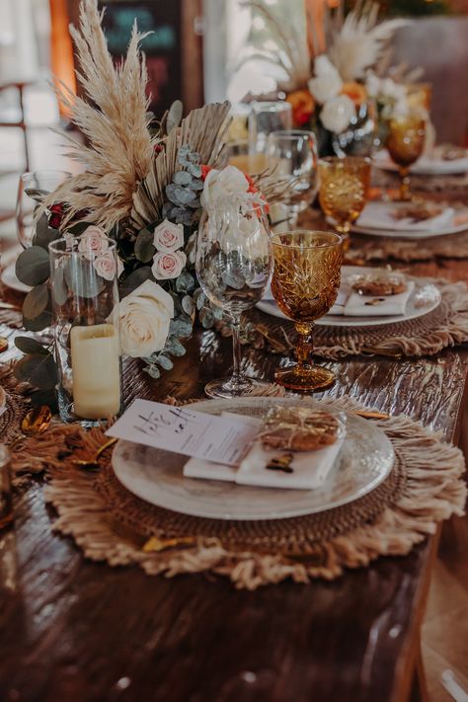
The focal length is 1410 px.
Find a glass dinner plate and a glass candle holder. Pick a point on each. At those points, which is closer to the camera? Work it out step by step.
Glass dinner plate: pixel (253, 501), depth: about 127.8 cm
Glass candle holder: pixel (86, 329), depth: about 149.6 cm
Depths: 127.8 < 149.6
Closer to the camera: glass dinner plate
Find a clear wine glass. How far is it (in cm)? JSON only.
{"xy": [235, 276], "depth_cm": 155.9}
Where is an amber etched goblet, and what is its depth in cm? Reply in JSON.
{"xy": [305, 297], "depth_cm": 162.2}
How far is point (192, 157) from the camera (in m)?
1.653
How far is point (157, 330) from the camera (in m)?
1.585
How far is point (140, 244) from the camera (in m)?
1.645
